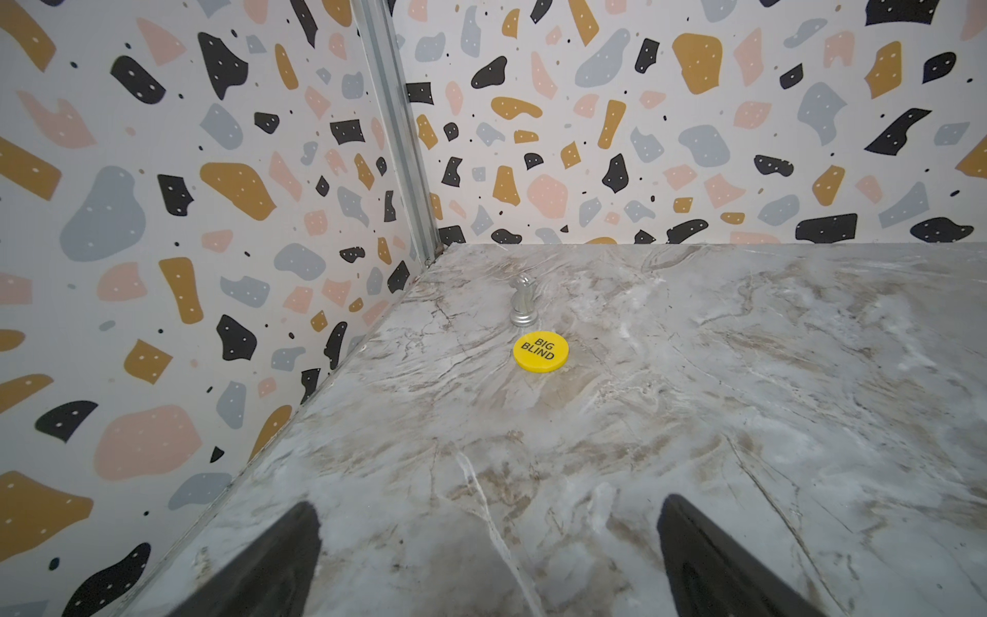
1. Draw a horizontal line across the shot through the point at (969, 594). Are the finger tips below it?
No.
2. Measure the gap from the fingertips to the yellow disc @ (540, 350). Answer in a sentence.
The yellow disc @ (540, 350) sits 0.228 m from the gripper's fingertips.
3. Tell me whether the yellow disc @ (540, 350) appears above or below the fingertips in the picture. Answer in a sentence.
The yellow disc @ (540, 350) appears above the fingertips in the picture.
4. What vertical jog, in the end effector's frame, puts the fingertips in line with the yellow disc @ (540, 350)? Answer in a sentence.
The TCP, moving up or down in the tool frame to center on the yellow disc @ (540, 350), needs to go 0.072 m down.
